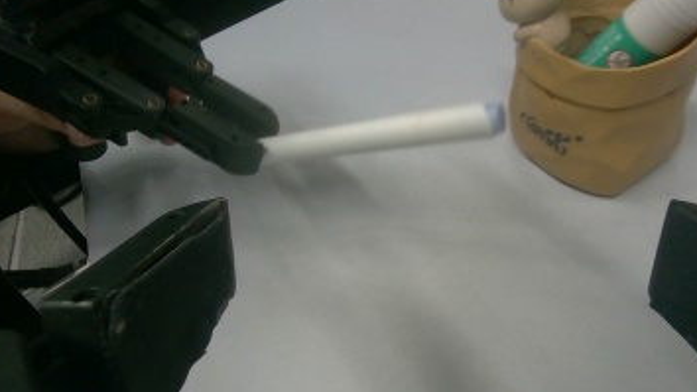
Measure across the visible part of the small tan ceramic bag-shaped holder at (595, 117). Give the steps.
True span ≈ 7.5 cm
Opposite edges: (516, 57), (683, 108)
Apparent span = √((683 − 516)² + (108 − 57)²) = 175 px
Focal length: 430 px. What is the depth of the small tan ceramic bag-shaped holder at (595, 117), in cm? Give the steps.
Distance from the camera = focal length × true span ÷ apparent span = 430 × 7.5 ÷ 175 = 18.4 cm
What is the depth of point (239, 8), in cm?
62.2
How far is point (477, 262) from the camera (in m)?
0.209
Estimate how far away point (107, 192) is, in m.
0.329
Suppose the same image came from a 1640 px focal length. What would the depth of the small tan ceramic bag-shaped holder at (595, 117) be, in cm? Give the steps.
Distance from the camera = focal length × true span ÷ apparent span = 1640 × 7.5 ÷ 175 = 70.3 cm
